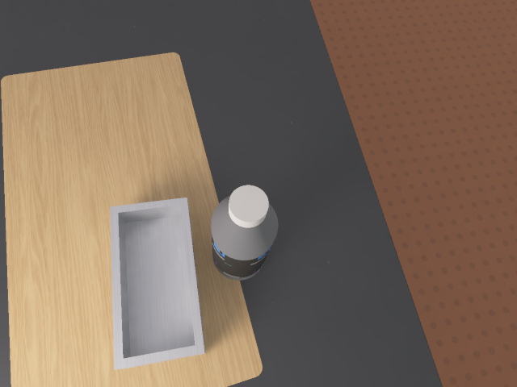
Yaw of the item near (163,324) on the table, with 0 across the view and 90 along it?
80°
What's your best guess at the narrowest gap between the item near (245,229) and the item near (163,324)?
1.9 cm
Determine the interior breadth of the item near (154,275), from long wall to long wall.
6.2 cm
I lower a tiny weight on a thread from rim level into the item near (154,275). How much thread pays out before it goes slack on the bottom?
3.1 cm
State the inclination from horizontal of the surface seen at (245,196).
0°
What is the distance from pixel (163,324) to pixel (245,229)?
15.3 cm
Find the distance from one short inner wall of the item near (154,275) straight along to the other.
13.8 cm
